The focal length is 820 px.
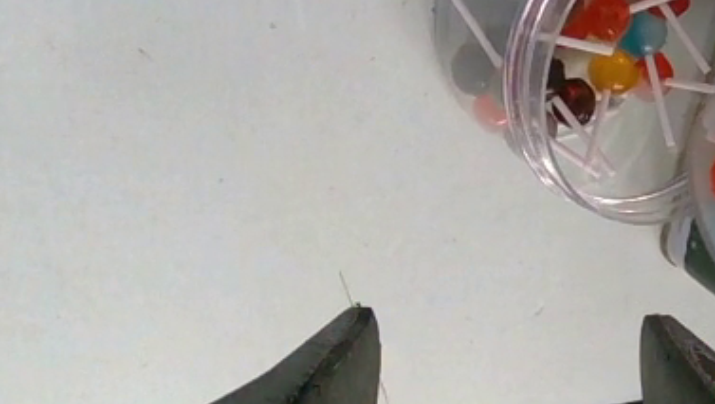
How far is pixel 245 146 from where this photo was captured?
238 millimetres

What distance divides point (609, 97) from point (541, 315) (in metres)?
0.084

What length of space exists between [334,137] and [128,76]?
0.057 m

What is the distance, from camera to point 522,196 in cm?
26.9

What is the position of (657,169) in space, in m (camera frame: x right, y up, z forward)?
(0.106, 0.012, 0.276)

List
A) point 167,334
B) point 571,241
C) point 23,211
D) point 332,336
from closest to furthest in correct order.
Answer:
point 332,336, point 23,211, point 167,334, point 571,241

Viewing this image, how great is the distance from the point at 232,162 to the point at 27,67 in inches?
2.12

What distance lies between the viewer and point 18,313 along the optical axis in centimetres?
24.0

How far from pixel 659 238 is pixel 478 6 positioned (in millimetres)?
118

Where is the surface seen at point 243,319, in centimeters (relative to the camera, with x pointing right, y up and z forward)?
(-3.3, -3.6, 25.9)

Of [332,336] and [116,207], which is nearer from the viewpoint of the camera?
[332,336]

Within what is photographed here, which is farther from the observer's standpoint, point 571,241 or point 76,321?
point 571,241

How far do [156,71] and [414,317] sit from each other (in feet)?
0.372

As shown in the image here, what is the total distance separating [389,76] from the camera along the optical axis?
24.0 centimetres

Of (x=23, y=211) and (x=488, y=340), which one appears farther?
(x=488, y=340)

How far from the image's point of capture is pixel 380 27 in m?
0.234

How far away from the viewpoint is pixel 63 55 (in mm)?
217

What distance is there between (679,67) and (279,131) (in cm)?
13.4

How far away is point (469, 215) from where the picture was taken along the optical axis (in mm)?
266

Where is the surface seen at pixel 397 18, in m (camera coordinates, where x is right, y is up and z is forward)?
(0.012, 0.052, 0.234)

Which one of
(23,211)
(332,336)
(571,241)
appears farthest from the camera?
(571,241)

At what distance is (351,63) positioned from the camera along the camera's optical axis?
23.6 cm

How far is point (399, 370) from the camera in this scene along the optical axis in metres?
0.284
